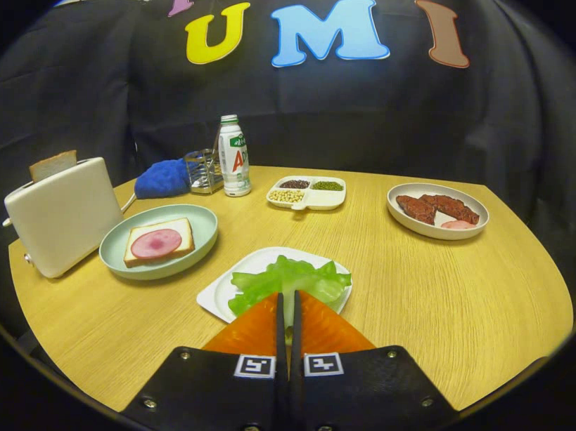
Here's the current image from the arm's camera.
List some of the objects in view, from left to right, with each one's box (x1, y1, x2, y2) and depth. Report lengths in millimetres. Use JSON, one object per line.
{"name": "light green plate", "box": [99, 204, 218, 280], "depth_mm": 377}
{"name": "bread slice", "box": [123, 218, 195, 267], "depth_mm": 351}
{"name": "pink ham slice", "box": [131, 229, 182, 259], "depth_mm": 302}
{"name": "blue cloth", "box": [134, 159, 190, 199], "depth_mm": 522}
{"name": "clear glass cup", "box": [184, 149, 224, 194], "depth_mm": 520}
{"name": "white square plate", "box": [197, 247, 352, 323], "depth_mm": 219}
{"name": "white bottle", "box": [218, 114, 252, 197], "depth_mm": 473}
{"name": "white divided tray", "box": [267, 175, 347, 211], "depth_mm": 458}
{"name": "white round bowl", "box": [387, 183, 489, 240], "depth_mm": 466}
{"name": "brown meat patty", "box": [396, 195, 436, 225], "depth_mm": 379}
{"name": "brown meat patty", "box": [420, 194, 480, 225], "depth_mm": 363}

